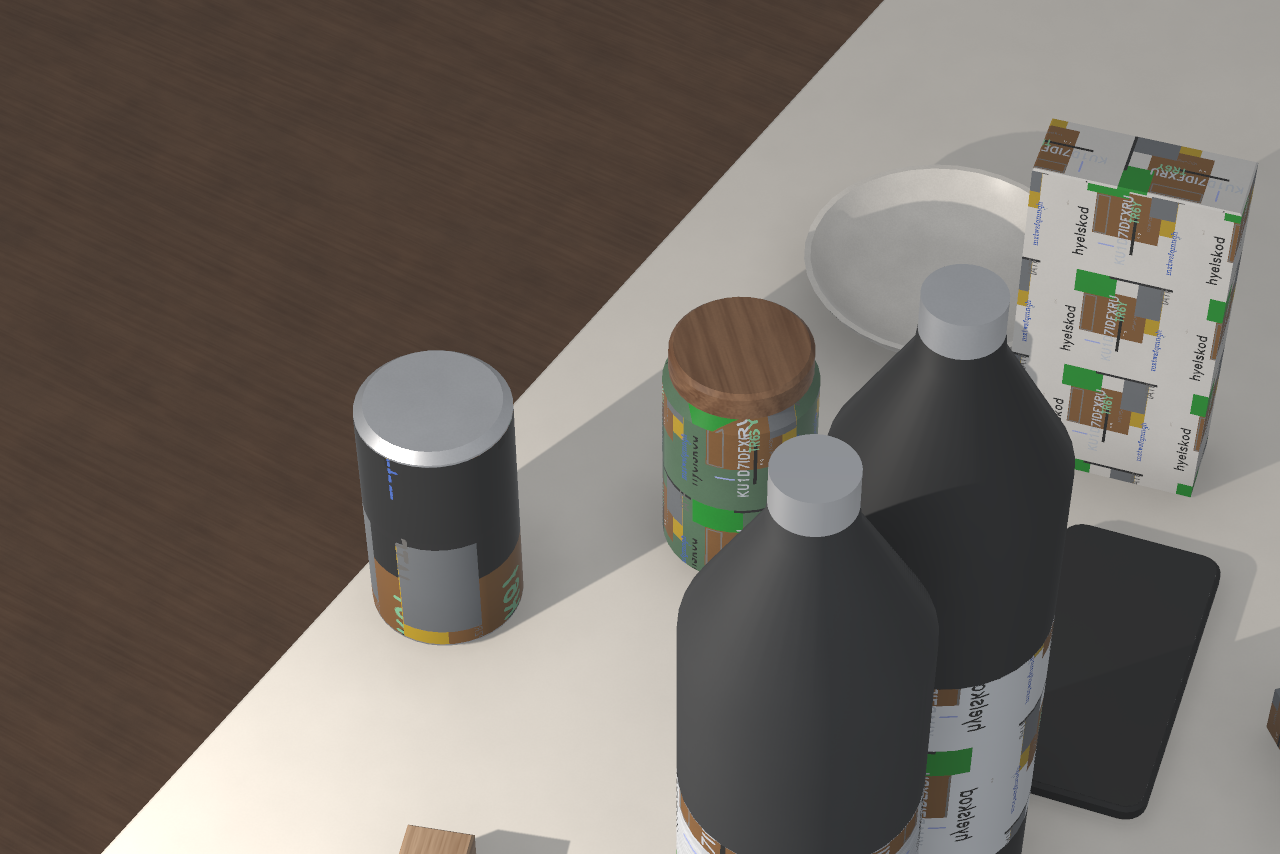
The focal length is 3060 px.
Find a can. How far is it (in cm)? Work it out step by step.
Position in the image: (440, 496)
Edge pixels: (362, 502), (517, 493)
Apparent span = √((517 - 362)² + (502 - 493)²) = 155 px
Physical span ≈ 6.5 cm
Distance = focal length × physical span / apparent span = 3060 × 6.5 / 155 = 128.3 cm
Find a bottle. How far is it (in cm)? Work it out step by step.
Position in the image: (804, 676)
Edge pixels: (677, 643), (937, 645)
Apparent span = √((937 - 677)² + (645 - 643)²) = 260 px
Physical span ≈ 8.6 cm
Distance = focal length × physical span / apparent span = 3060 × 8.6 / 260 = 101.2 cm
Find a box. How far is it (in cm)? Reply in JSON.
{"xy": [1130, 296], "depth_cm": 130.3}
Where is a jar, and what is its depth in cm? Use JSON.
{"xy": [730, 416], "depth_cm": 126.8}
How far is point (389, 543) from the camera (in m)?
1.279
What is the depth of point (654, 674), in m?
1.310
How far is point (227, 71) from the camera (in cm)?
299.8
